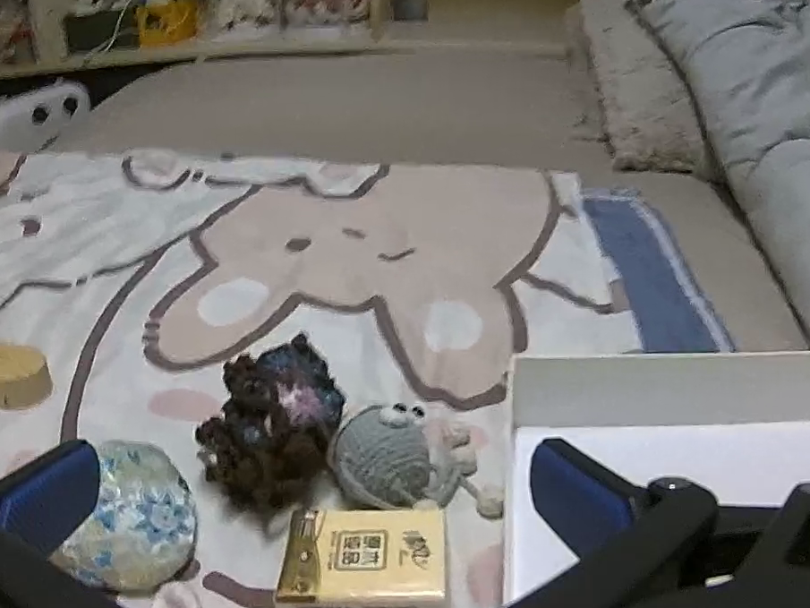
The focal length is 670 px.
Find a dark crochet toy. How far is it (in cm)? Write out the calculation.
Position in the image: (278, 419)
Edge pixels: (227, 400), (327, 444)
Span in the image = √((327 − 227)² + (444 − 400)²) = 109 px
Physical span ≈ 5.7 cm
Distance = focal length × physical span ÷ span in the image = 670 × 5.7 ÷ 109 = 35.0 cm
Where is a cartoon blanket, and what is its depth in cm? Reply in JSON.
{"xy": [144, 266], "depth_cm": 55.4}
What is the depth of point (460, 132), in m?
0.841
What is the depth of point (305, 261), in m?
0.550
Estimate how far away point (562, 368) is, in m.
0.351
